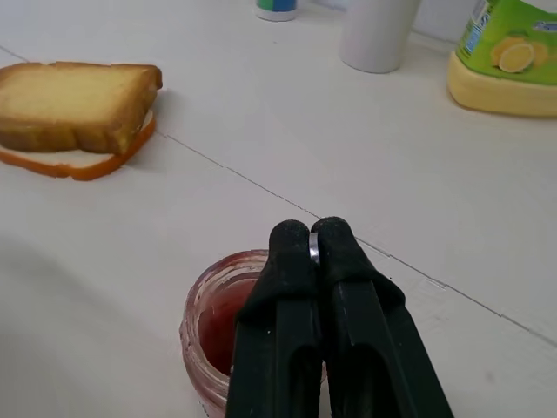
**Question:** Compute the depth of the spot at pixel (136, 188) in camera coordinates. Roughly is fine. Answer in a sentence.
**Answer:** I'd estimate 26 centimeters.

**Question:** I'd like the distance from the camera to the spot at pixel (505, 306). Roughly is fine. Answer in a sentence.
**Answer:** I'd estimate 22 centimeters.

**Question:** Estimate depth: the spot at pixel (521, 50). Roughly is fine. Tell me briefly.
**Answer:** Maybe 31 centimeters.

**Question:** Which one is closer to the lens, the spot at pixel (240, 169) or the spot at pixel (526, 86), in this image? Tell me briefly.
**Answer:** Going with the spot at pixel (240, 169).

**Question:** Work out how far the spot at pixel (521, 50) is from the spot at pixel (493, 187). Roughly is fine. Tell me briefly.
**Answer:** Approximately 13 centimeters.

